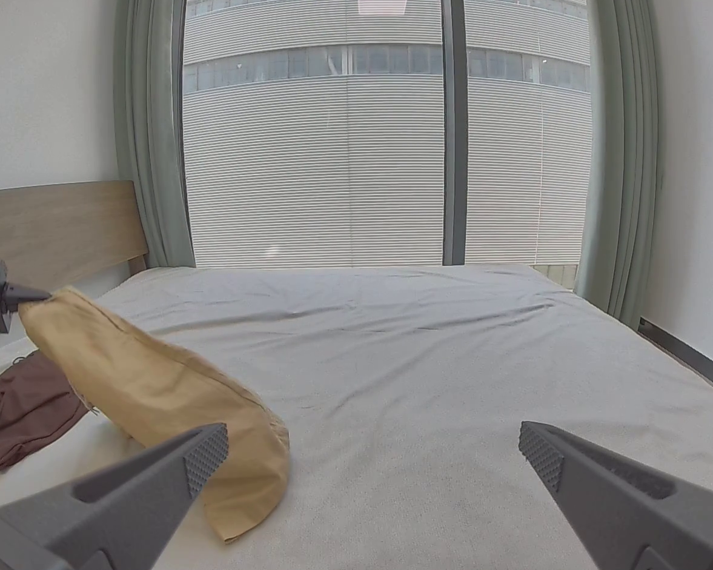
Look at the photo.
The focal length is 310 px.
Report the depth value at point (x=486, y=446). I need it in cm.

43.3 cm

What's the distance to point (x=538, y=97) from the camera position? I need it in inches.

48.9 in

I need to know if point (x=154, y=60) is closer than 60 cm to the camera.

nope

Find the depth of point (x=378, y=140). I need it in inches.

56.7 in

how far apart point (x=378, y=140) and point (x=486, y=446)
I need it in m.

1.390 m

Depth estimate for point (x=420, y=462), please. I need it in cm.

42.0 cm

